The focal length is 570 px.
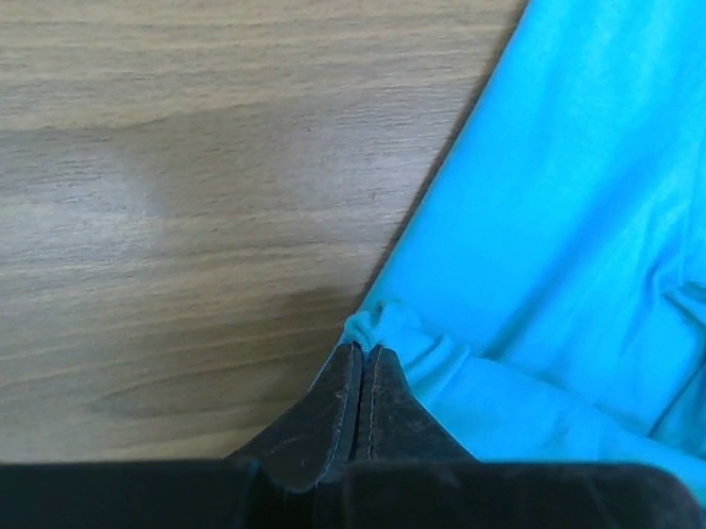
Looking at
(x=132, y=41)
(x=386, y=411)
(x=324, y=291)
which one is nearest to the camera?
(x=386, y=411)

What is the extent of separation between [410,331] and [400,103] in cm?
7.2

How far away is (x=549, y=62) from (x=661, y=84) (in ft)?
0.150

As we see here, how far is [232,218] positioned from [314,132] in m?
0.036

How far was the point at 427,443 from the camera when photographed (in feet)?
0.265

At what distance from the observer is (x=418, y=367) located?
17.3cm

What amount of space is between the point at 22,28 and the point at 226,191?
0.064 meters

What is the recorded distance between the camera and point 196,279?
0.564ft

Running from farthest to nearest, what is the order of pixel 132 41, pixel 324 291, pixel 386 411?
pixel 324 291
pixel 132 41
pixel 386 411

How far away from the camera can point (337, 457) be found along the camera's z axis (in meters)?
0.076

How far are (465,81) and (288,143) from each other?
0.061 metres

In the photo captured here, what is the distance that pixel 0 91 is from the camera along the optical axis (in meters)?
0.154

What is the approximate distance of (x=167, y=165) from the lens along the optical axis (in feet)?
0.544

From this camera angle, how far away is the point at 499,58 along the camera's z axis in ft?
0.612

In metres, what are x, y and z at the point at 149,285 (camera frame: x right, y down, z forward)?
(-0.059, 0.006, 0.169)

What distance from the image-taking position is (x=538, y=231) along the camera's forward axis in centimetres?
19.5

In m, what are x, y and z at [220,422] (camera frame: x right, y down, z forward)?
(-0.042, 0.050, 0.179)

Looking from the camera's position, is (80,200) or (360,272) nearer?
(80,200)

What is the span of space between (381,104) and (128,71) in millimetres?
72

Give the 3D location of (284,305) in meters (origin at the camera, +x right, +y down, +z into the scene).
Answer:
(-0.021, 0.013, 0.179)

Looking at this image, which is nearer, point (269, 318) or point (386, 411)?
point (386, 411)

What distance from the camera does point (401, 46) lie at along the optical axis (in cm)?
17.8

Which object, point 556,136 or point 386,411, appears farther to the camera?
point 556,136
